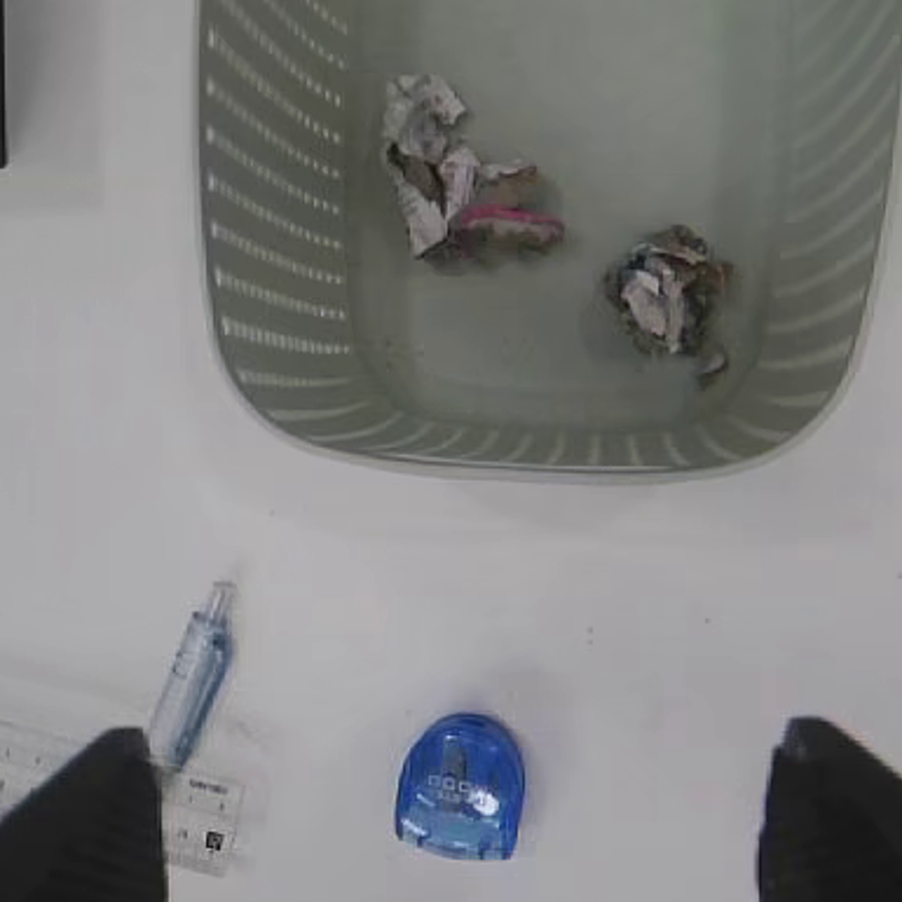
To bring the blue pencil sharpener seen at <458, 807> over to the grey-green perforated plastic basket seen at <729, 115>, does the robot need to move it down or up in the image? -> up
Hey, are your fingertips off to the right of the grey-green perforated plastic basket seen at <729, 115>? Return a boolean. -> False
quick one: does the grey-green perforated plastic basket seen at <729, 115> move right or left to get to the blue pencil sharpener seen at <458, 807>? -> left
